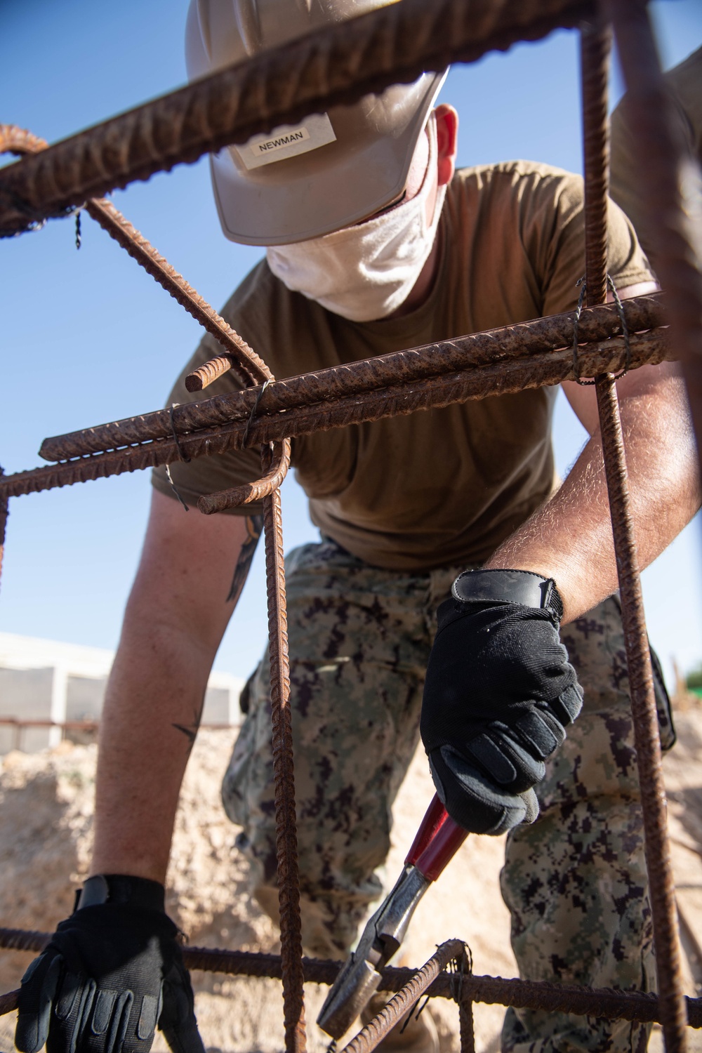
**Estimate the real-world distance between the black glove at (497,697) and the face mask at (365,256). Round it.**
43 cm

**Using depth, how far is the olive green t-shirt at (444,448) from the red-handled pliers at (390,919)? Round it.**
45 cm

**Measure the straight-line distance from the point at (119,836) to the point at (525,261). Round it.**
59 cm

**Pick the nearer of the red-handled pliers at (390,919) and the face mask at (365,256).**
the red-handled pliers

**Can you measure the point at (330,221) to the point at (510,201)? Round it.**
20 cm

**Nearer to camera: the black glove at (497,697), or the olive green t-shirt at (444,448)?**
the black glove

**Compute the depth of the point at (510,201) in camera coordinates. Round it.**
91 cm

